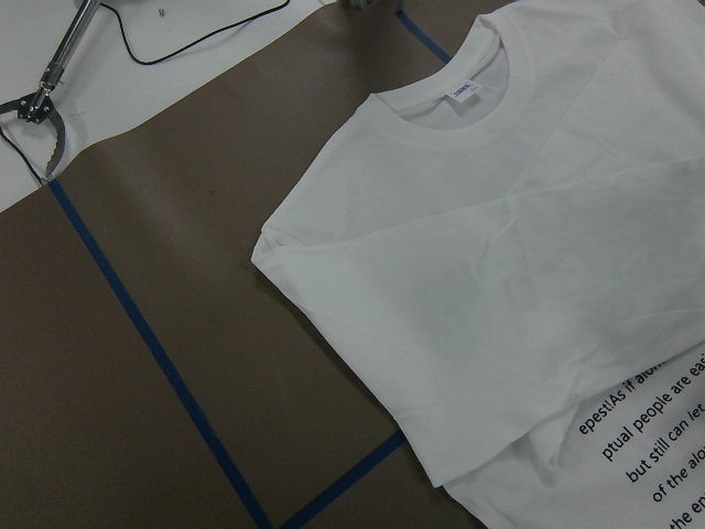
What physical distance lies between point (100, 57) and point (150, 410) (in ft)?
1.725

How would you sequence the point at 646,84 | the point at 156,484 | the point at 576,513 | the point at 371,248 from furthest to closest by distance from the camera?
1. the point at 646,84
2. the point at 371,248
3. the point at 156,484
4. the point at 576,513

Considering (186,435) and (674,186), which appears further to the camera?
(674,186)

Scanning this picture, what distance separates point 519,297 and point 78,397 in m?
0.381

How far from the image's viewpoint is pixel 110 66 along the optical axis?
2.286 ft

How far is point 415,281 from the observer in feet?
1.468

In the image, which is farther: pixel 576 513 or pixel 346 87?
pixel 346 87

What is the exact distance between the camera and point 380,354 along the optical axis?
0.425 m

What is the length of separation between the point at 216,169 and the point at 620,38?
437 millimetres

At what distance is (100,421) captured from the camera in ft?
1.384

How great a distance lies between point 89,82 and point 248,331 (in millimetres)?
472

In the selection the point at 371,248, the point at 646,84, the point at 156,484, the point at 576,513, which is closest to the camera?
the point at 576,513

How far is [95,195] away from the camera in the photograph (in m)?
0.499

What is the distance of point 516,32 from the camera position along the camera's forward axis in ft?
1.775

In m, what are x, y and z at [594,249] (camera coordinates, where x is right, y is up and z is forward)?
(0.210, 0.016, 0.446)

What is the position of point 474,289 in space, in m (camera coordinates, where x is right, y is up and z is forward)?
(0.104, -0.019, 0.440)

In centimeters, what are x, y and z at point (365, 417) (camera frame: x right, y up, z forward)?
(1.0, -12.0, 41.0)

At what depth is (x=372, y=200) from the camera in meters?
0.480

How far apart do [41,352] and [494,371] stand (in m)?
0.388

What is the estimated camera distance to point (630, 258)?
17.33 inches

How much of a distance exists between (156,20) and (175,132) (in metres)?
0.310

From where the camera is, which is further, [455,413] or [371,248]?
[371,248]

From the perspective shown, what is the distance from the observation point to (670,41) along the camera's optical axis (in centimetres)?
52.5
